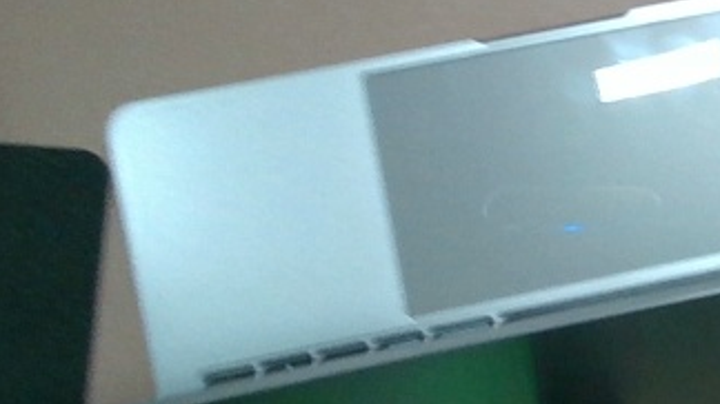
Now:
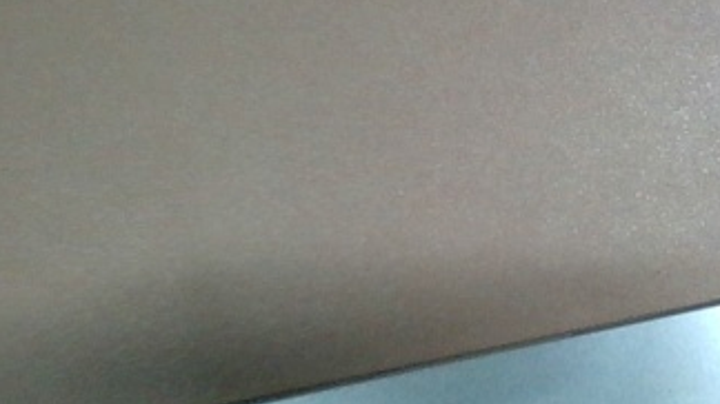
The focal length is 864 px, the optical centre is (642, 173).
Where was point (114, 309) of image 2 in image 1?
[186, 26]
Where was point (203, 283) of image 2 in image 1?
[244, 10]
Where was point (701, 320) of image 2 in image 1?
[562, 36]
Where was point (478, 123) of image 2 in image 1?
out of view
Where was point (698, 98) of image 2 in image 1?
out of view
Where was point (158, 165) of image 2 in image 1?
out of view
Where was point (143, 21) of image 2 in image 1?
out of view
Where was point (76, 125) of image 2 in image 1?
out of view
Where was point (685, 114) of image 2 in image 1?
out of view
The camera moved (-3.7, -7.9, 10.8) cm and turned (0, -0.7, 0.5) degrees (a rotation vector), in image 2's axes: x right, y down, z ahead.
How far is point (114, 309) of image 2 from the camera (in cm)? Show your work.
Match in image 1: (186, 26)
Lens distortion: small
With the camera's turn undone = (186, 26) rotated by (0, 0.7, -0.5) degrees = (198, 31)
Parallax in y = 31 − 309 = -278 px
Pixels from centre = 31 − 173 = -142 px
Depth = (focal length × move down − pixels from centre × move ahead) / parallax = (864 × (-7.9) − (-142) × 10.8) / (-278) = (-6825.6 − (-1533.6)) / (-278) = -5292 / (-278) = 19.0 cm
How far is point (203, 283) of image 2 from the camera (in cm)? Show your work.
Match in image 1: (244, 10)
Lens distortion: small
With the camera's turn undone = (244, 10) rotated by (0, 0.7, -0.5) degrees = (255, 14)
Parallax in y = 14 − 283 = -269 px
Pixels from centre = 14 − 173 = -159 px
Depth = (focal length × move down − pixels from centre × move ahead) / parallax = (864 × (-7.9) − (-159) × 10.8) / (-269) = (-6825.6 − (-1717.2)) / (-269) = -5108.4 / (-269) = 19.0 cm
